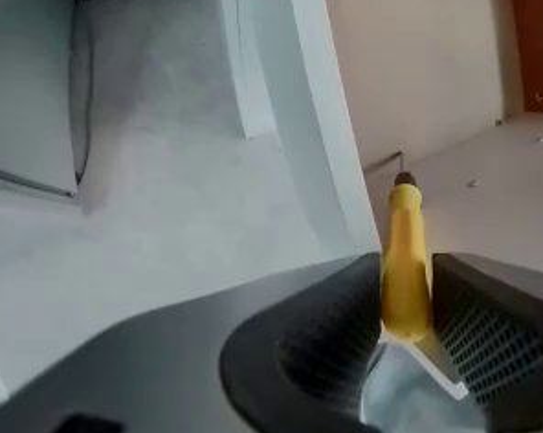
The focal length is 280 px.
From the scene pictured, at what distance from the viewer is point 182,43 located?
0.603 m

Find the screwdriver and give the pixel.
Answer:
[402,261]

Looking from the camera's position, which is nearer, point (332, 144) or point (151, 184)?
point (332, 144)

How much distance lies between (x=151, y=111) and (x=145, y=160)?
0.349ft

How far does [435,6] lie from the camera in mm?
159

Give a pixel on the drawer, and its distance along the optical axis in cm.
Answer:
(444, 6), 15.9 cm

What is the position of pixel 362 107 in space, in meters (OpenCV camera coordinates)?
(0.064, -0.080, 0.189)

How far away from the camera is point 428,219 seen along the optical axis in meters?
0.148

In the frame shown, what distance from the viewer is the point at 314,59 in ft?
0.275

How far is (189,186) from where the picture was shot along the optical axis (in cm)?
63.0

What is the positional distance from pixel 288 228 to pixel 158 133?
34.6cm

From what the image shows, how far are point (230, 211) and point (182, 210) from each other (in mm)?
100

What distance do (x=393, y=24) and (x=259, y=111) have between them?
0.300 metres

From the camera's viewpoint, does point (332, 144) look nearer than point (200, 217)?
Yes

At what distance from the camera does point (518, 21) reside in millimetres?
162

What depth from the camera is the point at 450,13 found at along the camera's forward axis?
0.533 feet

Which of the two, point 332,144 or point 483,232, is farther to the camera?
point 483,232

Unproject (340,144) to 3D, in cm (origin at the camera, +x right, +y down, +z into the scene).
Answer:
(2.4, -2.6, 9.7)

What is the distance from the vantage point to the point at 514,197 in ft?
0.403
